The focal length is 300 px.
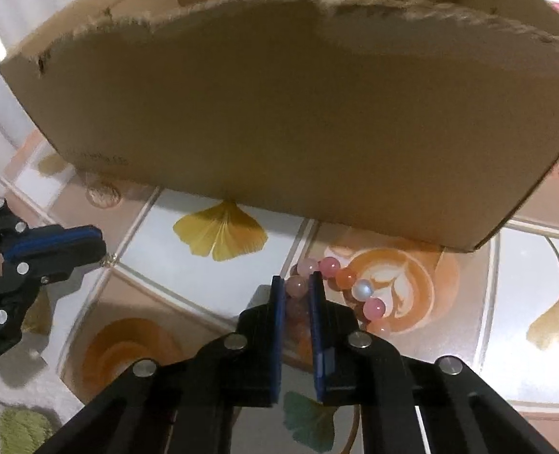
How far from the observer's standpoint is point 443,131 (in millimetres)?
74

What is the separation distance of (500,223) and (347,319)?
78 mm

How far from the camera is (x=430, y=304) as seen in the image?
118 millimetres

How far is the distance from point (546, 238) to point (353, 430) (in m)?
0.140

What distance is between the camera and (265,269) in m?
0.138

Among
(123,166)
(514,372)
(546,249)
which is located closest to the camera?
(514,372)

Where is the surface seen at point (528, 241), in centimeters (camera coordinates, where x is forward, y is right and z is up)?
(11.8, 13.3, -1.0)

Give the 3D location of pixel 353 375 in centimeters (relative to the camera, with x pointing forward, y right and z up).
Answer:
(7.0, 1.9, -3.9)

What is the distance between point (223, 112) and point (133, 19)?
0.046 metres

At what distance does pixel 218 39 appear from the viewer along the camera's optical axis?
69mm

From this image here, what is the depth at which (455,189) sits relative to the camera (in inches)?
3.68

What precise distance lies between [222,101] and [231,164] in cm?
3.6

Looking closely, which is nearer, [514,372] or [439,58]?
[439,58]

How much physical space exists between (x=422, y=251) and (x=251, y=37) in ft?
0.386

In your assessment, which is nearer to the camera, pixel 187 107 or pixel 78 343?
pixel 187 107

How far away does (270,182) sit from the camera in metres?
0.128

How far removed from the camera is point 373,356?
7.1cm

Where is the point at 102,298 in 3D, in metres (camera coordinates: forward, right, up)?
(0.139, -0.097, -0.040)

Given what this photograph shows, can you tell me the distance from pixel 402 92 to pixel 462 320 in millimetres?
103

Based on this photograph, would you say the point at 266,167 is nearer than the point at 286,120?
No

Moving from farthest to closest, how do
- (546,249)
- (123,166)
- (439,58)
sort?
(123,166) > (546,249) > (439,58)

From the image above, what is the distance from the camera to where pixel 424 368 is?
0.067 metres

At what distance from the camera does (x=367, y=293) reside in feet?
0.396
